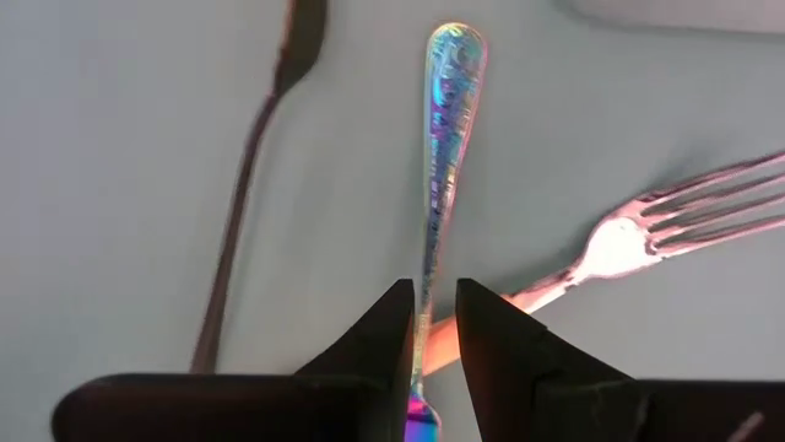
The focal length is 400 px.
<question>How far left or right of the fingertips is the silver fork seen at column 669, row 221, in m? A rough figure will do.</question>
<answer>right by 0.08 meters</answer>
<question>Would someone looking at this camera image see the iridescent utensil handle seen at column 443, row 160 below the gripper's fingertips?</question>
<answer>no</answer>
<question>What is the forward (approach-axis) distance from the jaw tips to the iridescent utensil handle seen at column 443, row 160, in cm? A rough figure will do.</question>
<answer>3 centimeters</answer>
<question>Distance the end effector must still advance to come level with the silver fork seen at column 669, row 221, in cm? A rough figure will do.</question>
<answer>2 centimeters</answer>
